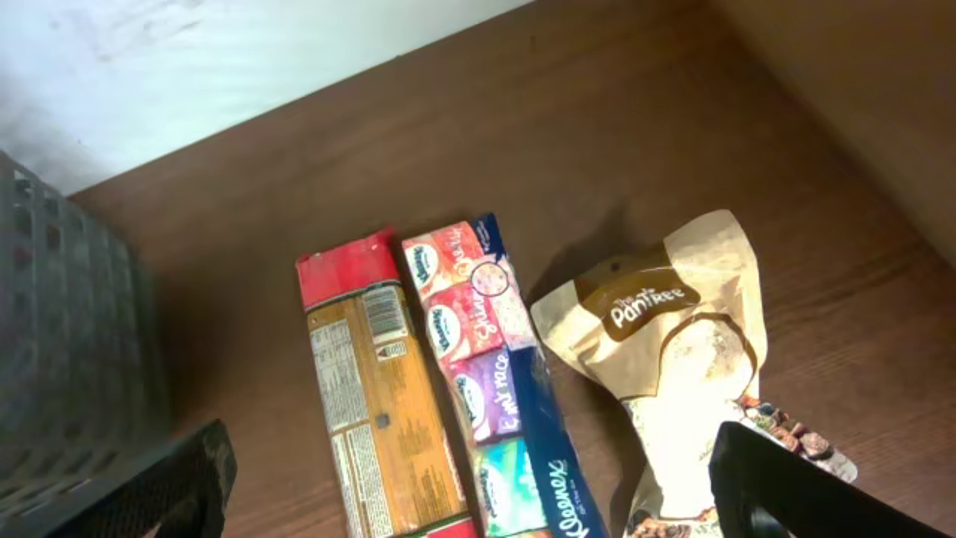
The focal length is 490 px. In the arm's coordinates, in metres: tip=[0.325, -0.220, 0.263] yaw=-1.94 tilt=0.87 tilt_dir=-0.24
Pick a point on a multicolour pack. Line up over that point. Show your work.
Multicolour pack: at (535, 498)
Where the gripper would land: (528, 477)
Error right in the image ≈ 0.003 m
Error up in the image ≈ -0.011 m
Image right, in the arm's axes = (cos(yaw), sin(yaw)) = (cos(-1.94), sin(-1.94)) = (-0.361, -0.933)
Image up, in the arm's axes = (-sin(yaw), cos(yaw)) = (0.933, -0.361)
Move = error right × image right + error up × image up = 0.003 × (-0.361, -0.933) + (-0.011) × (0.933, -0.361) = (-0.011, 0.001) m
New position = tip + move = (0.325, -0.220) + (-0.011, 0.001) = (0.314, -0.219) m
Distance to move = √((-0.011)² + 0.001²) = 0.011 m
Lined up to begin with (within 0.02 m)? 0.011 < 0.02, so yes
